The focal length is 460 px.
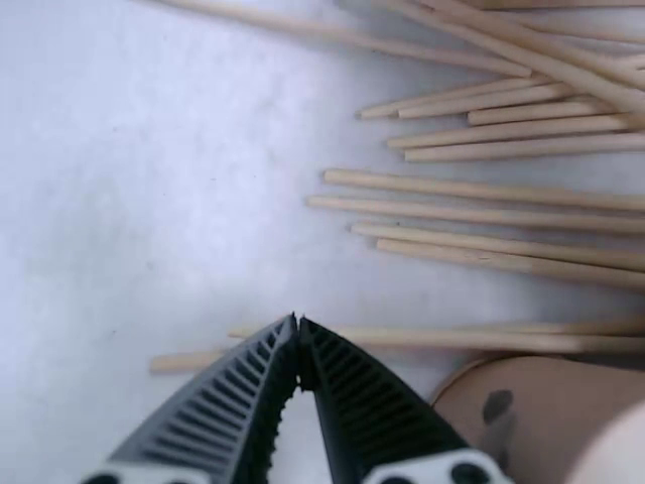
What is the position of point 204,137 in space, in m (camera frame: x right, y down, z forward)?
(-0.040, -0.037, 0.172)

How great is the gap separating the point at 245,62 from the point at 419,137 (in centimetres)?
7.3

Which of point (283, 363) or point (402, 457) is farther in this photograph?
point (283, 363)

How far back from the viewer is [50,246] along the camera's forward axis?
171 millimetres

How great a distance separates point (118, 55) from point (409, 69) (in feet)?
0.380

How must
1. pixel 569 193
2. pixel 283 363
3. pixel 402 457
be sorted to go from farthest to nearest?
pixel 569 193
pixel 283 363
pixel 402 457

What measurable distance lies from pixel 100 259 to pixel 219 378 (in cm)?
8.8

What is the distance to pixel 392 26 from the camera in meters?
0.172

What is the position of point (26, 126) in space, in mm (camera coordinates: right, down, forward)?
(-114, -44, 184)

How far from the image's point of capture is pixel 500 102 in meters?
0.158

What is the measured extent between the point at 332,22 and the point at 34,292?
15.0cm

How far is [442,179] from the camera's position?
0.156 metres

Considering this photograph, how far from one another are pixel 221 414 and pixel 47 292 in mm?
109

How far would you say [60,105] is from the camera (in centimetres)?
18.4

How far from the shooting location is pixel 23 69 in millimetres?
190

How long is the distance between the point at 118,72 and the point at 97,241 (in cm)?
6.9

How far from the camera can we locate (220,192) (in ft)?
0.547

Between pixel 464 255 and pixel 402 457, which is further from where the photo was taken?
pixel 464 255

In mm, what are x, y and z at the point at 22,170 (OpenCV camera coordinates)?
(-113, -26, 180)

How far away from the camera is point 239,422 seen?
0.296 feet

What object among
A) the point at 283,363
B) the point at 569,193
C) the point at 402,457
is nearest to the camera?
the point at 402,457

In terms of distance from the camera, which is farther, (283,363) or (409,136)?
(409,136)

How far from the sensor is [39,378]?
16.1 cm
